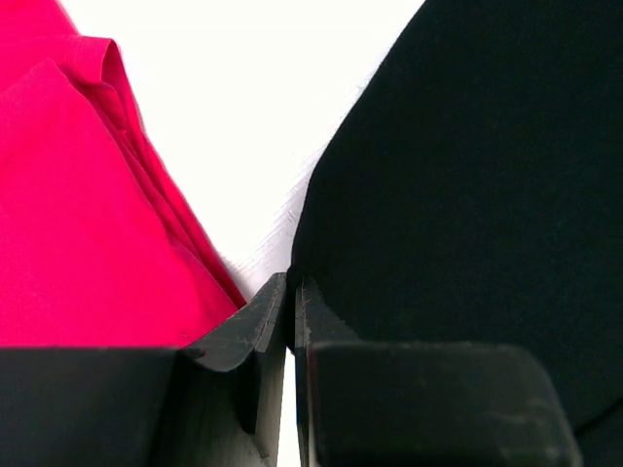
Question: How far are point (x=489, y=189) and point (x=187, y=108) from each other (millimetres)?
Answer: 180 mm.

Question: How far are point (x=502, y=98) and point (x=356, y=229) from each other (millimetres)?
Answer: 96 mm.

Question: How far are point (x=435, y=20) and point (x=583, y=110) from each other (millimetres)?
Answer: 87 mm.

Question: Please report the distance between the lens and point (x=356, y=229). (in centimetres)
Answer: 20.0 cm.

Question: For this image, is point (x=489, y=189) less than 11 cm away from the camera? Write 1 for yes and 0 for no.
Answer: 0

